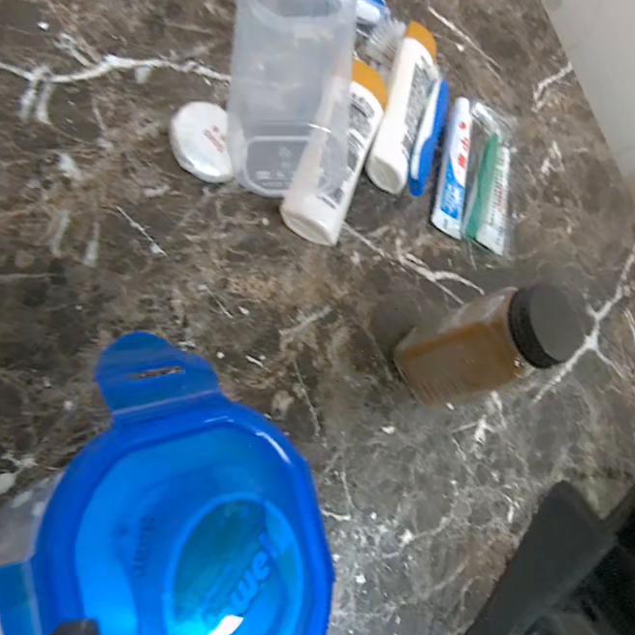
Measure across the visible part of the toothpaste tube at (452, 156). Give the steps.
True size ≈ 10.4 cm
Opposite edges: (445, 232), (459, 96)
Size in pixels = √((459 - 445)² + (232 - 96)²) = 137 px
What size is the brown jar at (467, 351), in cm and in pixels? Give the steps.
True size ≈ 11.1 cm
Opposite edges: (403, 377), (579, 307)
Size in pixels = √((579 - 403)² + (377 - 307)²) = 189 px
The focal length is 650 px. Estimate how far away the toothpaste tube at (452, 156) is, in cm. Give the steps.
Distance from the camera = focal length × true size / size in pixels = 650 × 10.4 / 137 = 49.3 cm
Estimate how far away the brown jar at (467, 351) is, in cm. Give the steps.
Distance from the camera = focal length × true size / size in pixels = 650 × 11.1 / 189 = 38.2 cm
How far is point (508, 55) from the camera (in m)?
0.597
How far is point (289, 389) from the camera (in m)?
0.373
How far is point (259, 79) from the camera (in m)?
0.374
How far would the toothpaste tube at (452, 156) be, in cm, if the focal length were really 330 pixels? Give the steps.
Distance from the camera = focal length × true size / size in pixels = 330 × 10.4 / 137 = 25.1 cm
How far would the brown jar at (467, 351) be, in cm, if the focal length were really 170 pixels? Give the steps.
Distance from the camera = focal length × true size / size in pixels = 170 × 11.1 / 189 = 10.0 cm
